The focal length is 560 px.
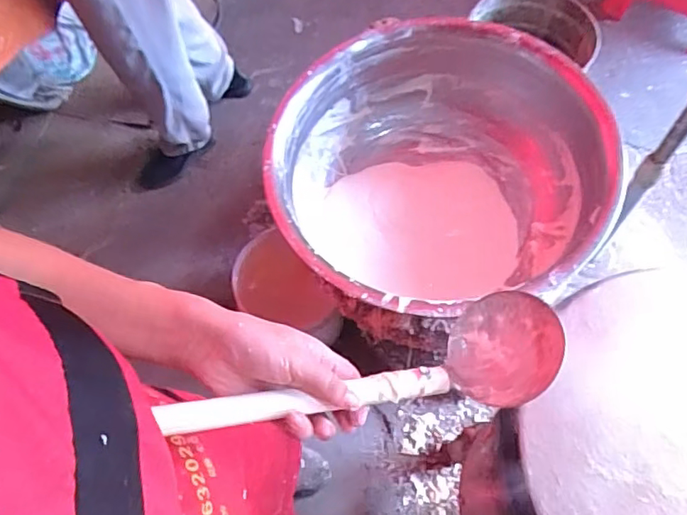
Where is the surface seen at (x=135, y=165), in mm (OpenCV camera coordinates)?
(-678, -299, 1810)

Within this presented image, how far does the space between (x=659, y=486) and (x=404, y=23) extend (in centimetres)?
78.8

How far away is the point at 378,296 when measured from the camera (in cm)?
75.0

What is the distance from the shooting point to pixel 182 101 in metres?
1.50

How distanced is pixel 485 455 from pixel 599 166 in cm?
46.7

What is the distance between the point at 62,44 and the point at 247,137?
0.74m

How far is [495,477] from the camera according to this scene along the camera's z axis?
699 mm

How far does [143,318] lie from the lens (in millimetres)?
378

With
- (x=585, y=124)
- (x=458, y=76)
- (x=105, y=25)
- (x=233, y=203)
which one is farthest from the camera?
(x=233, y=203)

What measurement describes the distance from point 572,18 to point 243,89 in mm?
1027

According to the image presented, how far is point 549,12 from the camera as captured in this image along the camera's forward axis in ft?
4.82

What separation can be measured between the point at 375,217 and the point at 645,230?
3.553ft

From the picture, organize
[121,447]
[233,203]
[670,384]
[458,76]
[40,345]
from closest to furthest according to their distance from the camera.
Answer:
[40,345] → [121,447] → [670,384] → [458,76] → [233,203]

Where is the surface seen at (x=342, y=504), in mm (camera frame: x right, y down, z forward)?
(-2, 577, 1298)

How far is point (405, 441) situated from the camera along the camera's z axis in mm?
1353

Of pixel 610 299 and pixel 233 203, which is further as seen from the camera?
pixel 233 203

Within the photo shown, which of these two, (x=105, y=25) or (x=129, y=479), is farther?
(x=105, y=25)

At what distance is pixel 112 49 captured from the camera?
1.35 m

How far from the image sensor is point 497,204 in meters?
0.94

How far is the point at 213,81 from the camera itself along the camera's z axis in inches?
68.79

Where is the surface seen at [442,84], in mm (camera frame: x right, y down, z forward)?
(186, -326, 1044)

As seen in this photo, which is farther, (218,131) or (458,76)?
(218,131)

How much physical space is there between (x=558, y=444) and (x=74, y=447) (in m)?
0.42
